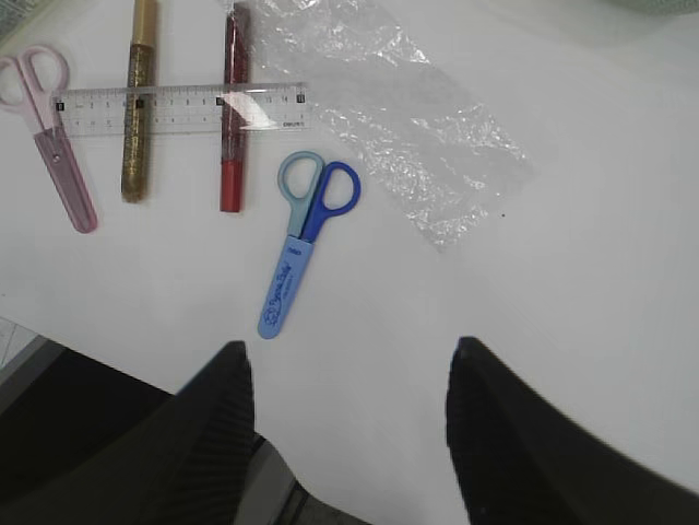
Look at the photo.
Which way to the blue scissors at (311, 219) from the tool tip, left or right?

left

What distance along the pointing axis separates the jaws from the blue scissors at (311, 219)?

approx. 21.8 cm

